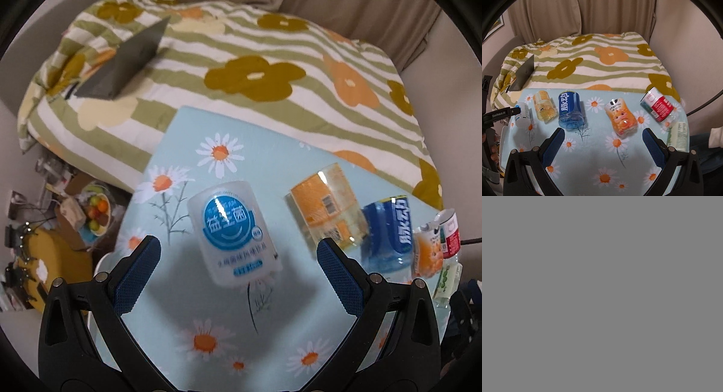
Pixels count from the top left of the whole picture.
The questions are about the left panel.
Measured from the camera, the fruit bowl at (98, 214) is 666 mm away.
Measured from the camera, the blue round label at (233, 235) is 126 mm away.
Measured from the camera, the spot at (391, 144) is 415 mm away.
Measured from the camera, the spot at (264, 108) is 447 mm away.
